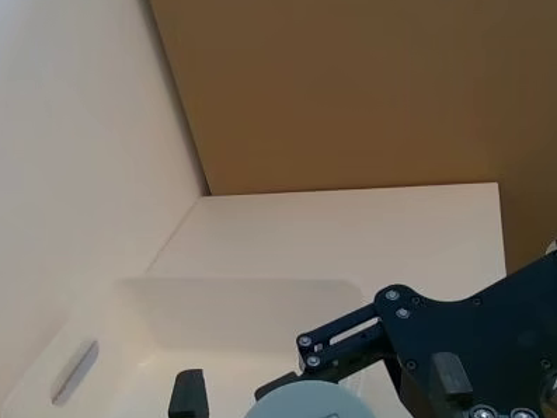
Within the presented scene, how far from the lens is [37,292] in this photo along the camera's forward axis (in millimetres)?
620

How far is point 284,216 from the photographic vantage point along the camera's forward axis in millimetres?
855

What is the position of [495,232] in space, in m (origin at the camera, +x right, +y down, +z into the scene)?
(0.284, 0.030, 0.714)

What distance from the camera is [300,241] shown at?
79.3cm

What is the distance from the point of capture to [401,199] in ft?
2.701

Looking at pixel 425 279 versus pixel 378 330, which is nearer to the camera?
pixel 378 330

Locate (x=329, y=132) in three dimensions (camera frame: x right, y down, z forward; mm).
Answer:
(77, -116, 834)

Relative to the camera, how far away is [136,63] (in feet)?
2.615

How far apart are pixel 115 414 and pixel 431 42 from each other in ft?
1.933

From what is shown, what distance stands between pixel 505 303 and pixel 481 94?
1.911 feet

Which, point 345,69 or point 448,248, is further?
point 345,69

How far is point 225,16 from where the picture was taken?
2.547ft

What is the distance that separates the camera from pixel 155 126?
83.9 centimetres

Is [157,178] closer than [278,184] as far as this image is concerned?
Yes

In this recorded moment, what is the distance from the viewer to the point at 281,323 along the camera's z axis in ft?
1.892

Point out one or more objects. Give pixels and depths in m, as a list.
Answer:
- brown board [406,38]: 0.725 m

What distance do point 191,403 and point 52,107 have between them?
0.554 meters

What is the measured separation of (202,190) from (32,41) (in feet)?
1.366
